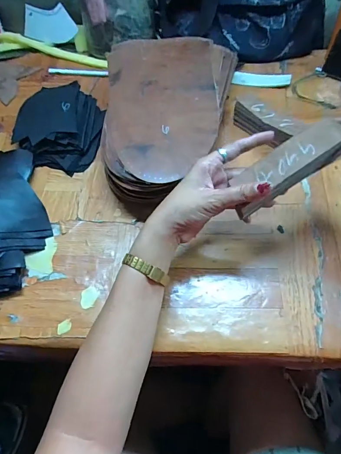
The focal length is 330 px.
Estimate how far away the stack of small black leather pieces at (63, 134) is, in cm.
53.7
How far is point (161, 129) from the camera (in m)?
0.47
